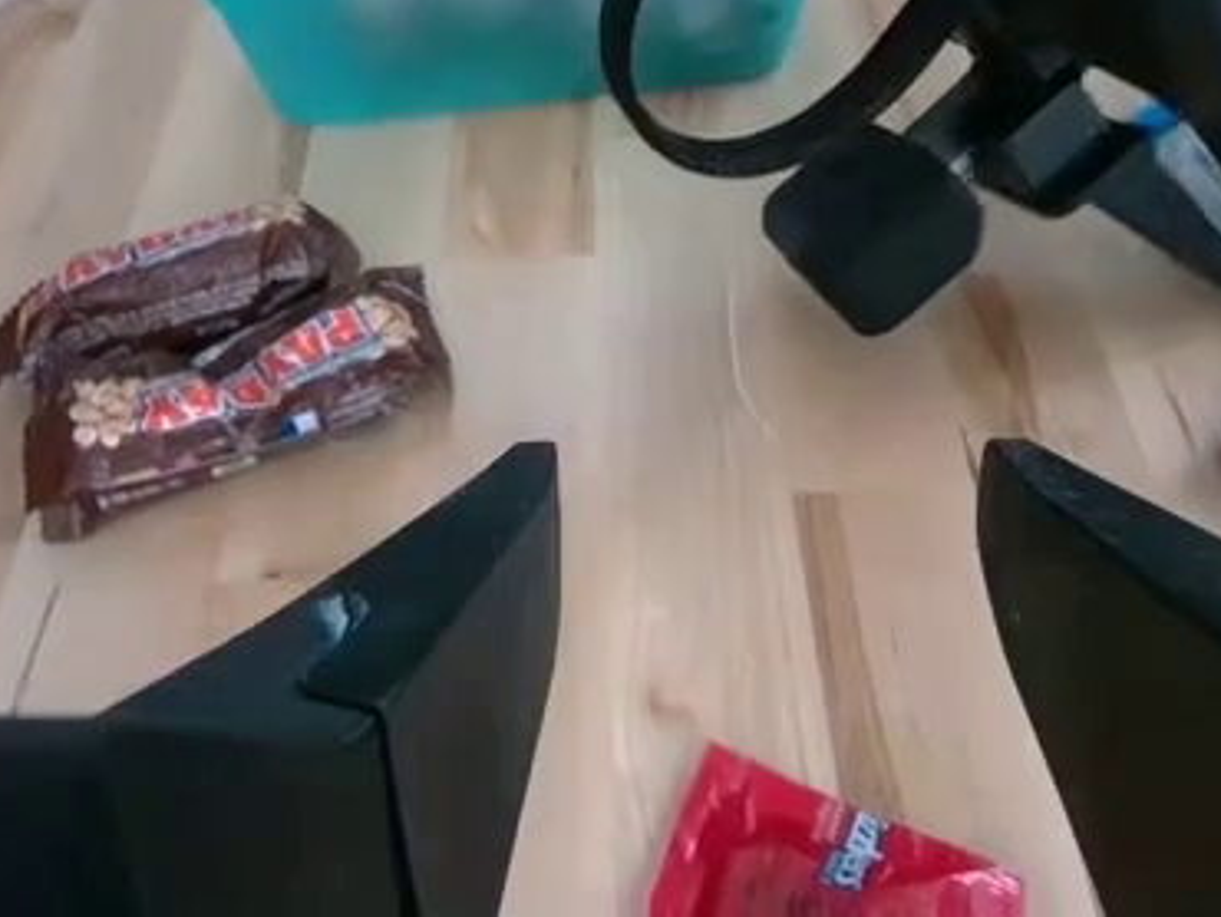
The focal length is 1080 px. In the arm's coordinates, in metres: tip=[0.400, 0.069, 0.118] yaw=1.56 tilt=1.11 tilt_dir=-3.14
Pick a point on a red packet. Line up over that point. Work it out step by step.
Red packet: pixel (780, 852)
Spot straight below the gripper: (773, 862)
Error right in the image ~ 0.001 m
Error up in the image ~ 0.002 m
Image right, in the arm's axes = (cos(yaw), sin(yaw)) = (cos(1.56), sin(1.56)) = (0.011, 1.000)
Image up, in the arm's axes = (-sin(yaw), cos(yaw)) = (-1.000, 0.011)
Move = error right * image right + error up * image up = 0.001 * (0.011, 1.000) + 0.002 * (-1.000, 0.011) = (-0.002, 0.001) m
Goal = tip + move = (0.400, 0.069) + (-0.002, 0.001) = (0.398, 0.070) m
Length of the move = sqrt((-0.002)**2 + 0.001**2) = 0.002 m
Lined up already (within 0.02 m)? 0.002 < 0.02, so yes
